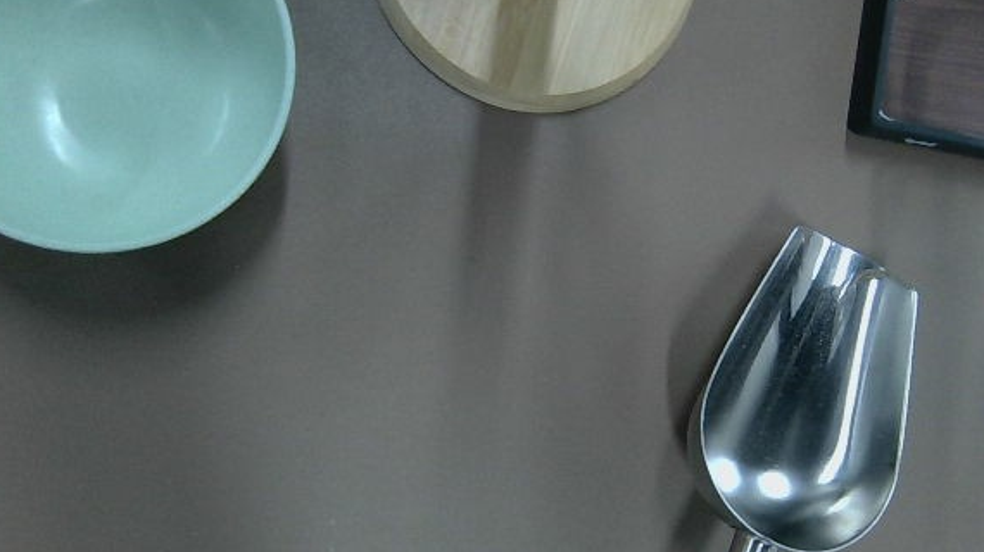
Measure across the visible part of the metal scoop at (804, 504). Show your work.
Real size ≈ 8.1 cm
Edge pixels: (700, 488), (881, 516)
Size in the image = √((881 − 700)² + (516 − 488)²) = 183 px
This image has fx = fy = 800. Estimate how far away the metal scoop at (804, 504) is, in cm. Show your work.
Distance = focal length × real size / size in the image = 800 × 8.1 / 183 = 35.4 cm
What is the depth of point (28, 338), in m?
0.318
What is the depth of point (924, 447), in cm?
39.2
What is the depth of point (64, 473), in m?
0.322
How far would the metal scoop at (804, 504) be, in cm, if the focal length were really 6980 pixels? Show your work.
Distance = focal length × real size / size in the image = 6980 × 8.1 / 183 = 309.0 cm
